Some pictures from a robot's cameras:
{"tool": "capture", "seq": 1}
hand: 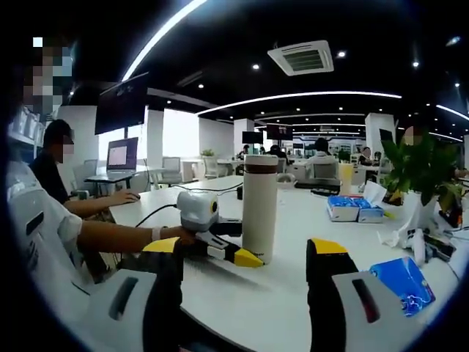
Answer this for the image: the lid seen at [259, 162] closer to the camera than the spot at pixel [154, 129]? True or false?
True.

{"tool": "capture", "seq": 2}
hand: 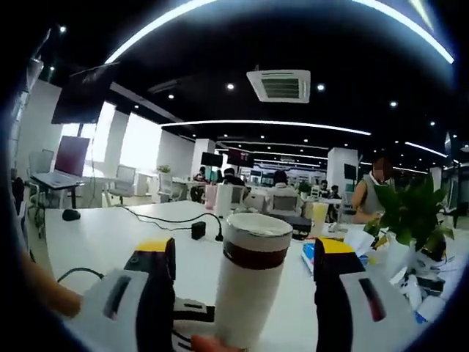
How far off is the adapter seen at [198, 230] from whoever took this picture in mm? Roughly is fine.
558

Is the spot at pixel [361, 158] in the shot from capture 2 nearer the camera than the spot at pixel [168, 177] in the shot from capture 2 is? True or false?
False.

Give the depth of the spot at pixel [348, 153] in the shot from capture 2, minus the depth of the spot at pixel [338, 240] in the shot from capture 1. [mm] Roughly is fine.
4752

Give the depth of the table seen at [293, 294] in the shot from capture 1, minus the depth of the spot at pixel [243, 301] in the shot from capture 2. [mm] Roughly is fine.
94

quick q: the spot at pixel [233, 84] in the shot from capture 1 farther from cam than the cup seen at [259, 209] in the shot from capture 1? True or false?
True.

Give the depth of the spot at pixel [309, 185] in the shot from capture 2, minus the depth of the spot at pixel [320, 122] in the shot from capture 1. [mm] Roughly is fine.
-2365

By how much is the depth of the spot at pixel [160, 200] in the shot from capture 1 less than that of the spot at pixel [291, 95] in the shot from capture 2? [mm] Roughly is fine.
1823

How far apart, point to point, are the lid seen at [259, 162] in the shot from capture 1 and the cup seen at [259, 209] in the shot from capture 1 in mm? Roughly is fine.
79

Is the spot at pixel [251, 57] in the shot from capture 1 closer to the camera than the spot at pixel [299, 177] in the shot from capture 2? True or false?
True.

